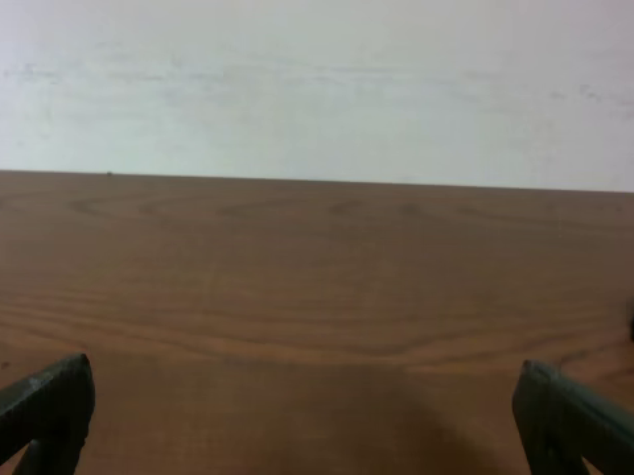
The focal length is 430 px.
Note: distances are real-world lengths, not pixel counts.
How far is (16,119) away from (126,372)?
1.565 ft

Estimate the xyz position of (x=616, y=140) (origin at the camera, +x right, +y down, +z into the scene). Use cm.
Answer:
(38.4, -12.5, 55.8)

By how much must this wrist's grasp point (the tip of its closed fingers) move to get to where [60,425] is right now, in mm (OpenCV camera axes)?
(-47, 2, -13)

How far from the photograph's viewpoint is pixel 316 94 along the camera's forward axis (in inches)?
21.60

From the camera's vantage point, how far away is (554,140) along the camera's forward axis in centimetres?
56.1

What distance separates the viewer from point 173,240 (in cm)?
46.7

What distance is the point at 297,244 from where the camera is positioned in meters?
0.47

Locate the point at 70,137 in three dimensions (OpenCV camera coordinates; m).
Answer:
(-0.350, -0.142, 0.594)

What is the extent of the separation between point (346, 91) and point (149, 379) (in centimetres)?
40.7

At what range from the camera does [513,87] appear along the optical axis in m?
0.53

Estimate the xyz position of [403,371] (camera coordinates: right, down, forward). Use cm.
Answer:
(6.4, 9.9, 32.0)

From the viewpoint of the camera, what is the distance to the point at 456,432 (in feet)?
0.91

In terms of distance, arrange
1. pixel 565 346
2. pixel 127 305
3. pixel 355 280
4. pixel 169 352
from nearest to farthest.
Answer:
pixel 169 352 < pixel 565 346 < pixel 127 305 < pixel 355 280

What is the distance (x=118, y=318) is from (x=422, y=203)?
0.39 meters

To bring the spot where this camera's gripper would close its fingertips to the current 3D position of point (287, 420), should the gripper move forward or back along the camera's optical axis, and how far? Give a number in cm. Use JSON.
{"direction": "forward", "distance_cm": 18.6}

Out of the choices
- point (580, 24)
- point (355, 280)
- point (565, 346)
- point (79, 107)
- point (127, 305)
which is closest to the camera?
point (565, 346)

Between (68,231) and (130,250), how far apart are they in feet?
0.30

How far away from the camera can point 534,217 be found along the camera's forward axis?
542 mm

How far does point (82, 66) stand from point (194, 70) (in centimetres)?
15.1

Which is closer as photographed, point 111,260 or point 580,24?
point 111,260

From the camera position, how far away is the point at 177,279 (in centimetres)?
40.8

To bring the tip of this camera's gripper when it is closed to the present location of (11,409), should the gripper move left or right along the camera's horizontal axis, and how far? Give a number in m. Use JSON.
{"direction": "left", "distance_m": 0.047}

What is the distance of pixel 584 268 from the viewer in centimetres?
44.5

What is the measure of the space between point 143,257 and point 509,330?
35.3 cm

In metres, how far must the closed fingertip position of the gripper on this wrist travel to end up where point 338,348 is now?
0.25

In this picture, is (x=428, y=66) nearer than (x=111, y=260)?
No
